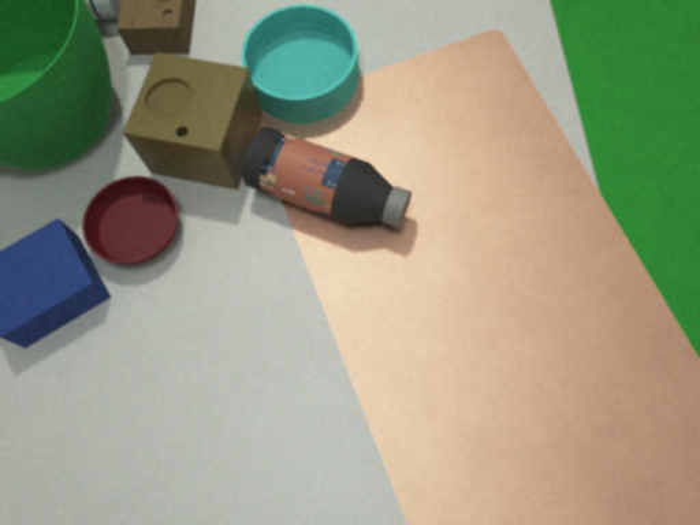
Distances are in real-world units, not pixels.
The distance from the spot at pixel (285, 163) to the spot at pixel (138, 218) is 13.6cm.
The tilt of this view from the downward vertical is 21 degrees.
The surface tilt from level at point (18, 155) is 78 degrees.
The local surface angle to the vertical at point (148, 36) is 0 degrees.
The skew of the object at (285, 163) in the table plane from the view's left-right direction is 23 degrees.
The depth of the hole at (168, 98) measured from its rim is 0.4cm.
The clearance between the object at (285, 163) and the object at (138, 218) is 5.7cm.
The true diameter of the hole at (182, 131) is 0.9cm.
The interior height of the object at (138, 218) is 1.6cm.
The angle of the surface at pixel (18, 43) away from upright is 20 degrees.
